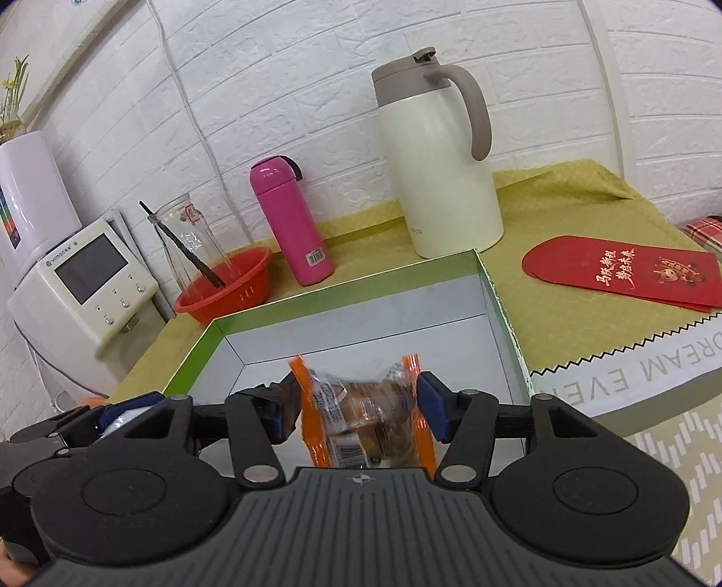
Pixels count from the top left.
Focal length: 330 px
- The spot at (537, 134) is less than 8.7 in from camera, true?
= no
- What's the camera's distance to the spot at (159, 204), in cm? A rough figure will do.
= 57
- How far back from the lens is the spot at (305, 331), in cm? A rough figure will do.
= 32
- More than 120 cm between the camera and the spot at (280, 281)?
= no
